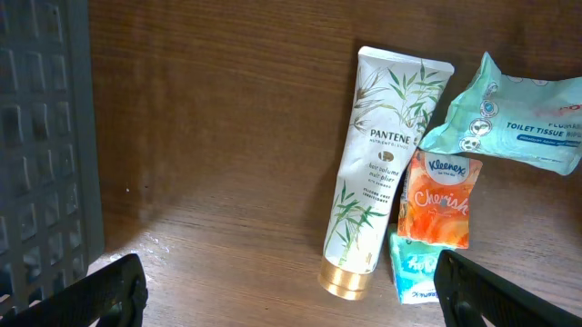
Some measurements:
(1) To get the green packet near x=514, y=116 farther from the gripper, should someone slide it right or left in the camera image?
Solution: right
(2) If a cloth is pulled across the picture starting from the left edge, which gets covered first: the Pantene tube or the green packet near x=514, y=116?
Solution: the Pantene tube
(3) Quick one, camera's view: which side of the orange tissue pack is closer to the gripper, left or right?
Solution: left
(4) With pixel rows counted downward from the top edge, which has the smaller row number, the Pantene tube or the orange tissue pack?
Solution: the Pantene tube
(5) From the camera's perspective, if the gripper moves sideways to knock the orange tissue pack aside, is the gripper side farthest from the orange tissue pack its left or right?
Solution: left
